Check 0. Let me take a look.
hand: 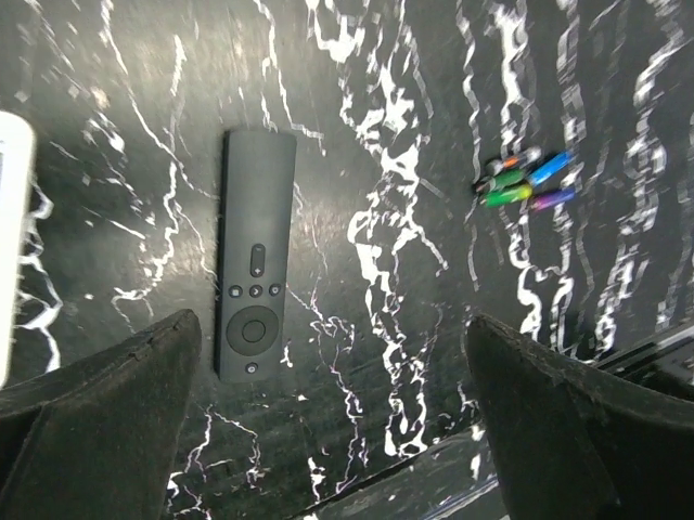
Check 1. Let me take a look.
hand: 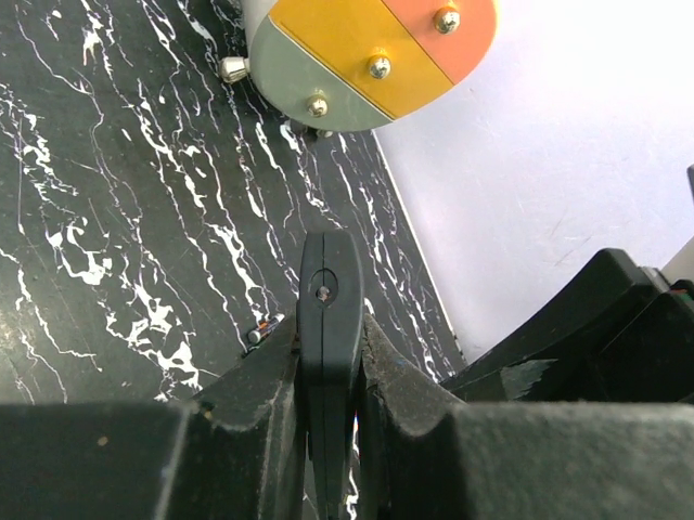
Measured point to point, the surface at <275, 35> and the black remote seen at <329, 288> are 37 cm apart.
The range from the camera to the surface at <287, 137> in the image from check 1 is 54 cm.
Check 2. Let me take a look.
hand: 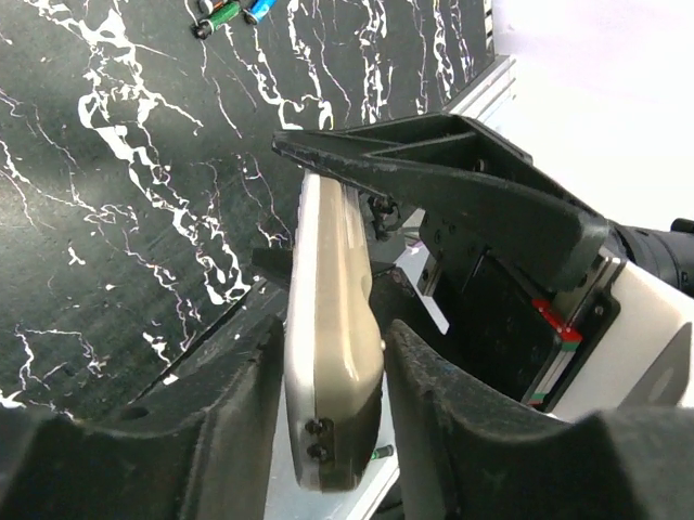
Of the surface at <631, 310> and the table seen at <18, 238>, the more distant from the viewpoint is the table seen at <18, 238>.
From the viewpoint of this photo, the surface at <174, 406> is 7 cm away.
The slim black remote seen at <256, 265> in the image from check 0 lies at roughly 27 cm from the camera.
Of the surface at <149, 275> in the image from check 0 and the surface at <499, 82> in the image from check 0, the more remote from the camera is the surface at <499, 82> in the image from check 0.
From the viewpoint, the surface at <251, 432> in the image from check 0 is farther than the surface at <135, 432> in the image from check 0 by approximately 21 cm.
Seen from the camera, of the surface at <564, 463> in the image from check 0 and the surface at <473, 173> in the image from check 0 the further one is the surface at <473, 173> in the image from check 0.
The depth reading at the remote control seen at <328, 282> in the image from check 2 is 12 cm.
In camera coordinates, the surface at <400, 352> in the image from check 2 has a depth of 11 cm.
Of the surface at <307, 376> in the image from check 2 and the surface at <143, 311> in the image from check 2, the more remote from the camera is the surface at <143, 311> in the image from check 2.
